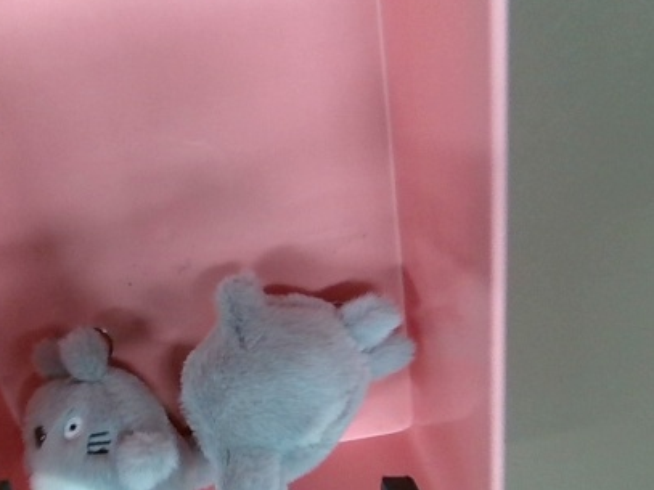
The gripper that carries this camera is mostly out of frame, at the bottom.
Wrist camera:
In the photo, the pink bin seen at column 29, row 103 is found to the left of the gripper.
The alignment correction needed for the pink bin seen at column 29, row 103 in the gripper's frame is 7.8 centimeters left and 11.6 centimeters up.
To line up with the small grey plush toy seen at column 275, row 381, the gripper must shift right.
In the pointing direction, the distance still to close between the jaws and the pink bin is 11.9 centimeters.
